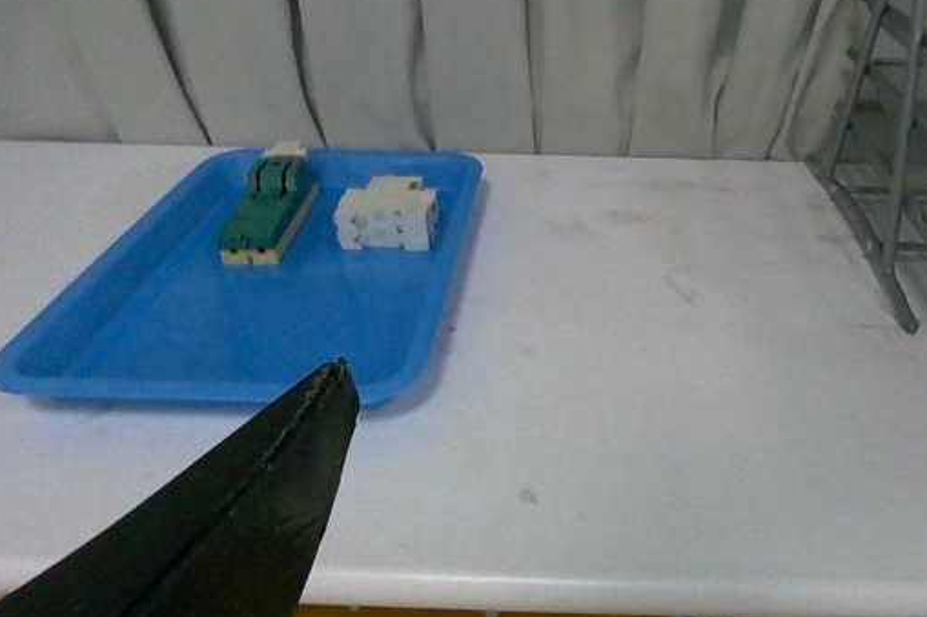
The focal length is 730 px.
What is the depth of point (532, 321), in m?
0.533
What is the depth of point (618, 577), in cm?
35.9
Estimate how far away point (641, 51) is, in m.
0.690
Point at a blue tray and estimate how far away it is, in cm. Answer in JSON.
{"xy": [155, 333], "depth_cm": 51.2}
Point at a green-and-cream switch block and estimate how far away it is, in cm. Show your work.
Location: (270, 212)
Opposite edges: (245, 197), (302, 225)
Span in pixels = √((302 − 245)² + (225 − 197)²) = 64 px
Real span ≈ 5.4 cm
Depth = focal length × real span / span in pixels = 730 × 5.4 / 64 = 61.6 cm
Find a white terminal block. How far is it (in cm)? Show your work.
Location: (388, 215)
Opposite edges: (336, 211), (438, 214)
Span in pixels = √((438 − 336)² + (214 − 211)²) = 102 px
Real span ≈ 8.3 cm
Depth = focal length × real span / span in pixels = 730 × 8.3 / 102 = 59.4 cm
